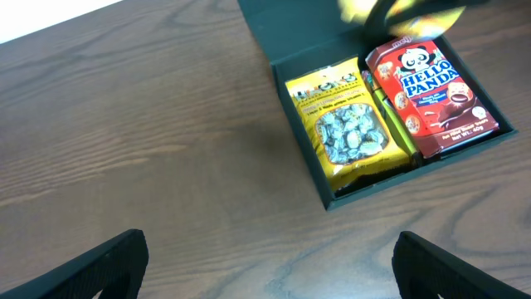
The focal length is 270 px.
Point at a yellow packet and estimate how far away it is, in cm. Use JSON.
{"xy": [358, 152], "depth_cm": 32.8}
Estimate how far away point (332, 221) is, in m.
0.339
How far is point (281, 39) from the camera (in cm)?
36.0
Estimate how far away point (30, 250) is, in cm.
38.9
